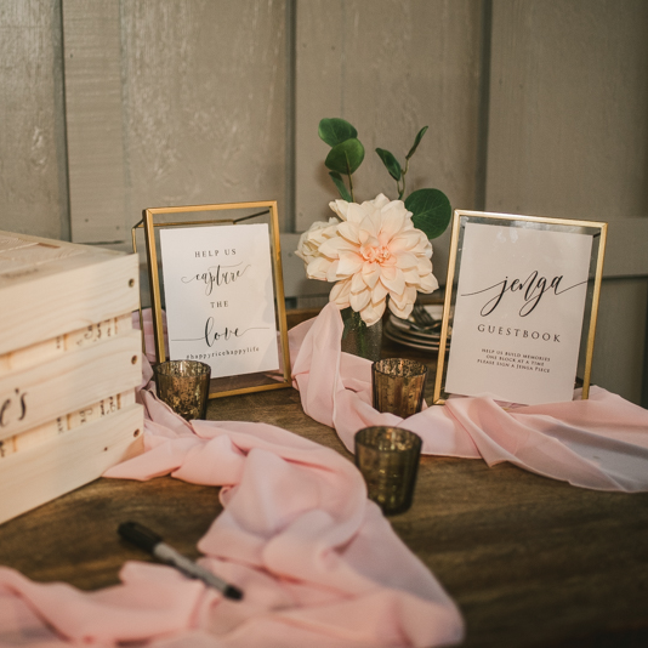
Is the framed sign at pixel (220, 293) small enough across to fit a 10 centimetres opening? Answer in JSON.
Answer:
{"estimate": false}
What is the real-world size of the mercury glass votive holder at pixel (388, 465) at its longest? Answer in cm. Answer in JSON.
Answer:
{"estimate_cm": 7.2}
Am I right that the white sign card at pixel (518, 314) is wider than 8 centimetres? Answer in JSON.
Answer:
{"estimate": true}
Along whichever side is longest, how long is the framed sign at pixel (220, 293)? Answer in cm. Answer in JSON.
Answer:
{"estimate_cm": 20.7}
Give me the width of the mercury glass votive holder at pixel (388, 465), please. Answer in cm. Answer in JSON.
Answer:
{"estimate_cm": 4.8}
For a two-finger grasp, how wide is the gold picture frame at pixel (276, 276)? Answer in cm. Answer in JSON.
Answer:
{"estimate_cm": 14.7}
